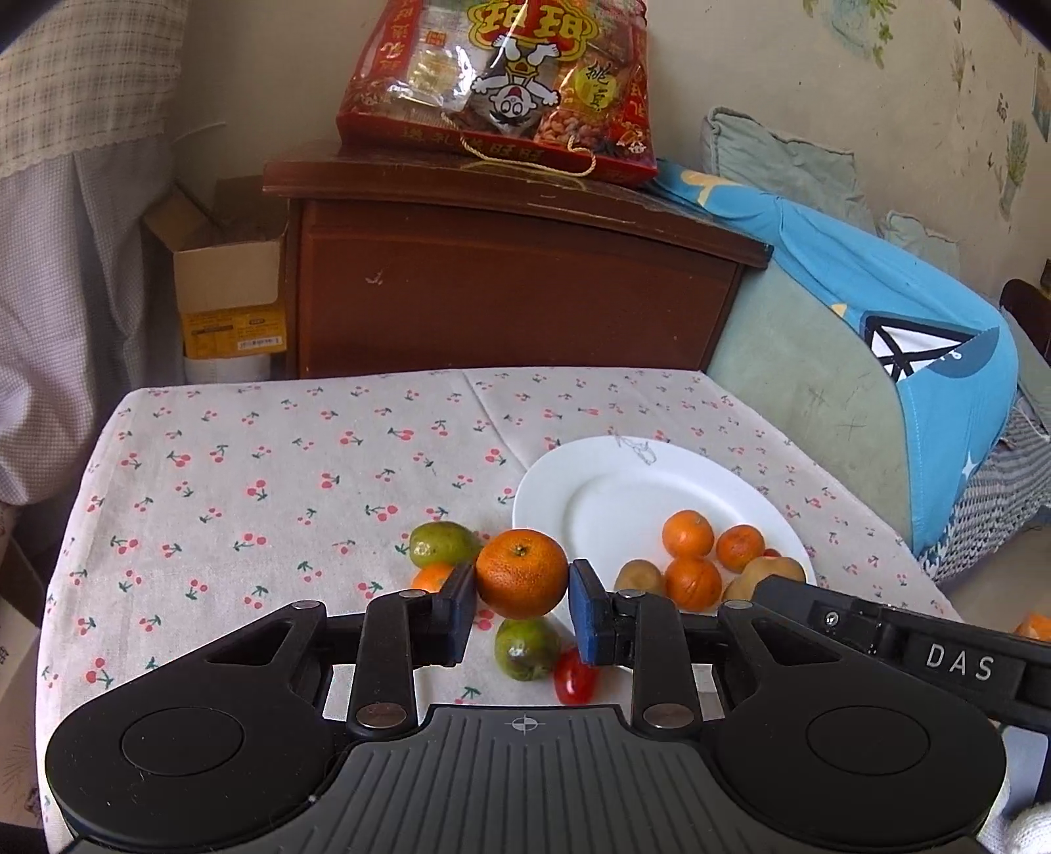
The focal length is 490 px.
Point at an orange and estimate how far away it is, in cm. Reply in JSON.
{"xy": [519, 570], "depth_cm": 13.8}
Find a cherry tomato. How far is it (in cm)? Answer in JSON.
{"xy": [575, 677], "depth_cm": 19.7}
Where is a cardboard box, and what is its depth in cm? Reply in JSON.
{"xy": [228, 250], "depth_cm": 40.7}
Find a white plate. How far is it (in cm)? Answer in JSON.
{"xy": [603, 496], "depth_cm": 31.8}
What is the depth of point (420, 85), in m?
0.431
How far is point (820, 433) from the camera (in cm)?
41.9
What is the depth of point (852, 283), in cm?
36.4
